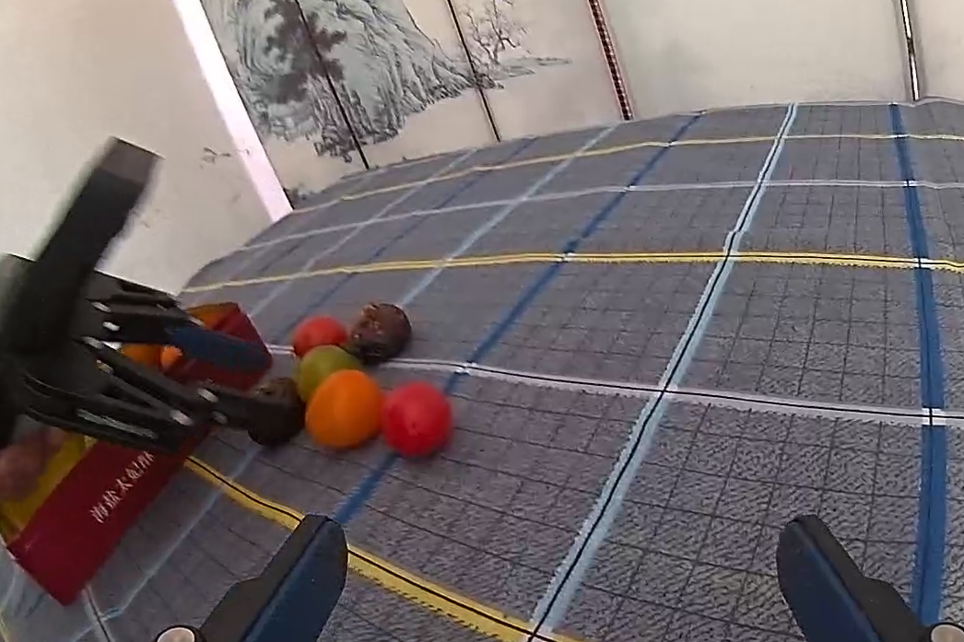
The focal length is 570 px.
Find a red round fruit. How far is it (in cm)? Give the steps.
Position in the image: (414, 412)
Opposite edges: (417, 381), (417, 456)
Span in the image = 456 − 381 = 75 px
Actual span ≈ 3.1 cm
Distance = focal length × actual span / span in the image = 570 × 3.1 / 75 = 23.6 cm
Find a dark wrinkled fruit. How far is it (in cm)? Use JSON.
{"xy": [280, 420], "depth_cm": 26.7}
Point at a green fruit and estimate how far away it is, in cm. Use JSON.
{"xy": [326, 357], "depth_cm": 27.0}
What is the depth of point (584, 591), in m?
0.161
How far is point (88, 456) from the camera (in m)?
0.235
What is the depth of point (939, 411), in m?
0.166
